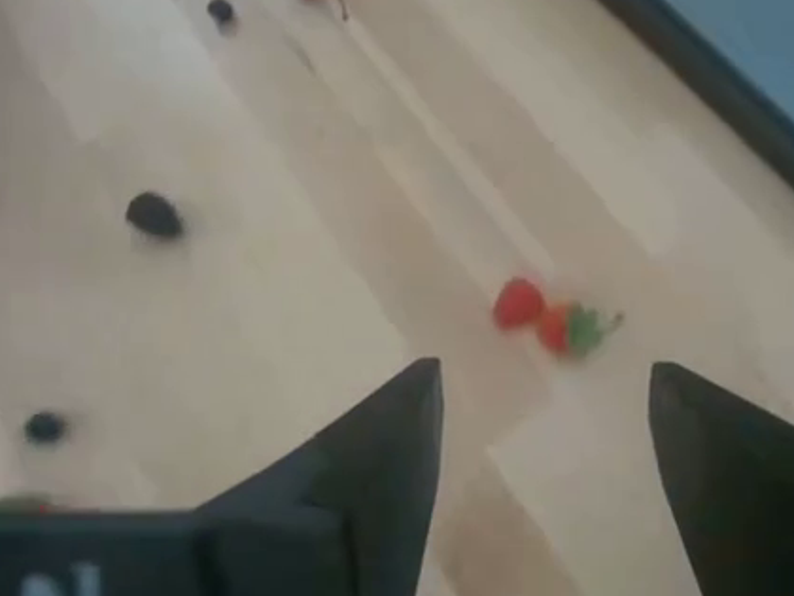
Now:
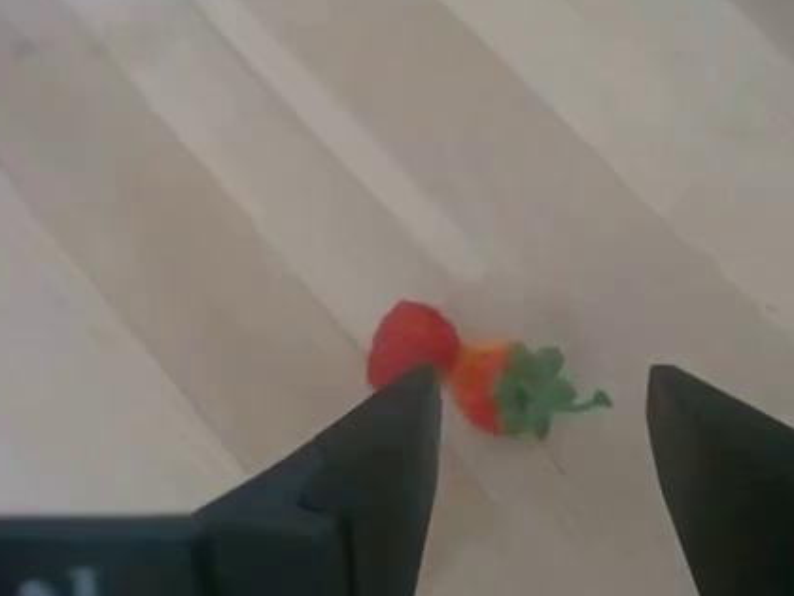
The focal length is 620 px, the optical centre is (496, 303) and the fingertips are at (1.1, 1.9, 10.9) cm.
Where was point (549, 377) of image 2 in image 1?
[591, 324]
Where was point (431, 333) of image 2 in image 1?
[529, 295]
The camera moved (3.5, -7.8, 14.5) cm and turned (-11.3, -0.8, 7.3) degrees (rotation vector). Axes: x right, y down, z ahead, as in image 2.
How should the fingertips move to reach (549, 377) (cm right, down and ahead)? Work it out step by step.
In image 1: (591, 324)
Lens distortion: small
Without the rotation = (591, 324) rotated by (11.3, 0.8, -7.3) degrees = (595, 188)
Parallax in y = 188 - 377 = -189 px
Pixels from centre = 188 - 303 = -115 px
Depth = (focal length · move down - pixels from centre · move ahead) / parallax = (620 · (-7.8) - (-115) · 14.5) / (-189) = (-4836 - (-1667.5)) / (-189) = -3168.5 / (-189) = 16.8 cm
Right of the camera = (x - centre x) · depth / focal length = (549 - 496) · 16.8 / 620 = 1.4 cm
Down from the camera = (y - centre y) · depth / focal length = (377 - 303) · 16.8 / 620 = 2.0 cm
From the fingertips = (right, down, depth) - fingertips = (1.4, 2.0, 16.8) - (1.1, 1.9, 10.9) = (0.3, 0.1, 5.9) cm
Between the fingers? no
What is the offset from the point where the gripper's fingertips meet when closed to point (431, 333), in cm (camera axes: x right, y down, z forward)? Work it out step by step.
In image 1: (529, 295)
Lens distortion: small
Without the rotation = (529, 295) rotated by (11.3, 0.8, -7.3) degrees = (529, 166)
Parallax in y = 166 - 333 = -167 px
Pixels from centre = 166 - 303 = -137 px
Depth = (focal length · move down - pixels from centre · move ahead) / parallax = (620 · (-7.8) - (-137) · 14.5) / (-167) = (-4836 - (-1986.5)) / (-167) = -2849.5 / (-167) = 17.1 cm
Right of the camera = (x - centre x) · depth / focal length = (431 - 496) · 17.1 / 620 = -1.8 cm
Down from the camera = (y - centre y) · depth / focal length = (333 - 303) · 17.1 / 620 = 0.8 cm
From the fingertips = (right, down, depth) - fingertips = (-1.8, 0.8, 17.1) - (1.1, 1.9, 10.9) = (-2.9, -1.1, 6.2) cm
Between the fingers? no
